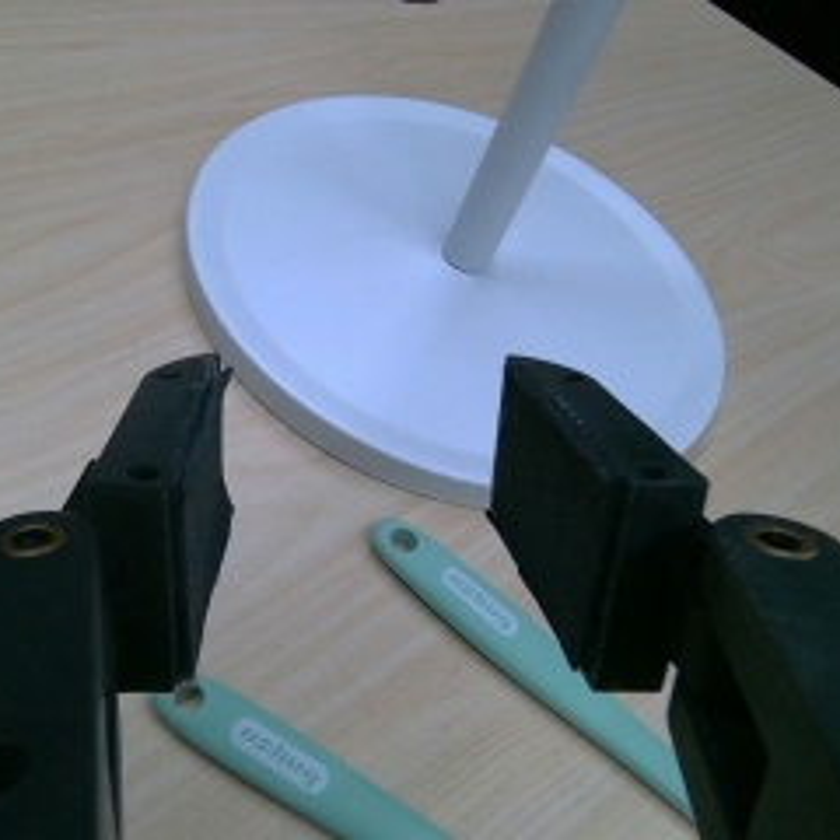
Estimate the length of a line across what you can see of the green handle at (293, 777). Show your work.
Real size: about 1.3 cm
Endpoints: (280, 798), (314, 745)
Size in pixels = sqrt((314 - 280)^2 + (798 - 745)^2) = 63 px
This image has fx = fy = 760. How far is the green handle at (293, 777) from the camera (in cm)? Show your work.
Depth = focal length * real size / size in pixels = 760 * 1.3 / 63 = 15.7 cm
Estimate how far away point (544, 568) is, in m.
0.096
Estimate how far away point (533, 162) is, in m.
0.251
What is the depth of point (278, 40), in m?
0.378
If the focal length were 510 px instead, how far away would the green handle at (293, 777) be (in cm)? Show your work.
Depth = focal length * real size / size in pixels = 510 * 1.3 / 63 = 10.5 cm
